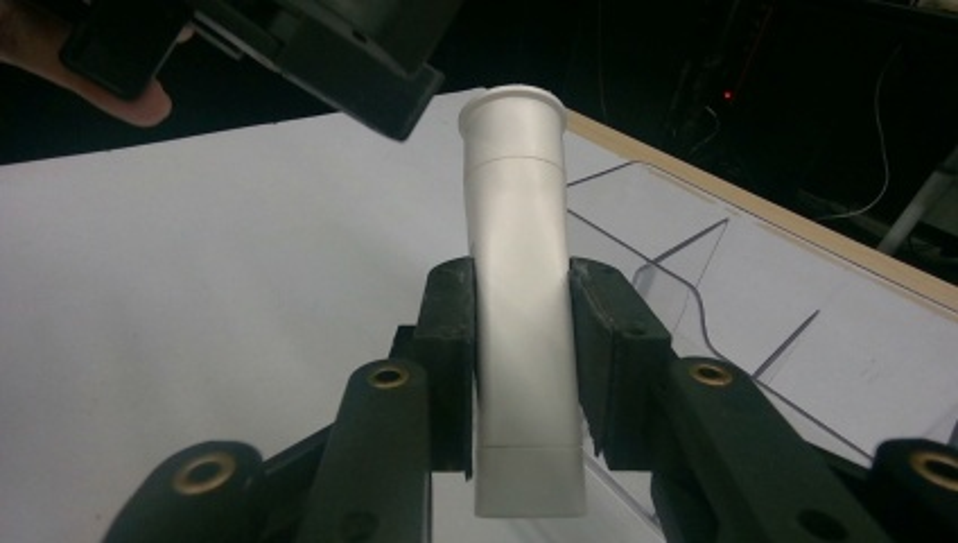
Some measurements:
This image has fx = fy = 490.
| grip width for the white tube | 1.5 cm |
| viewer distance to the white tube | 7.3 cm |
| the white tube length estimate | 7.3 cm |
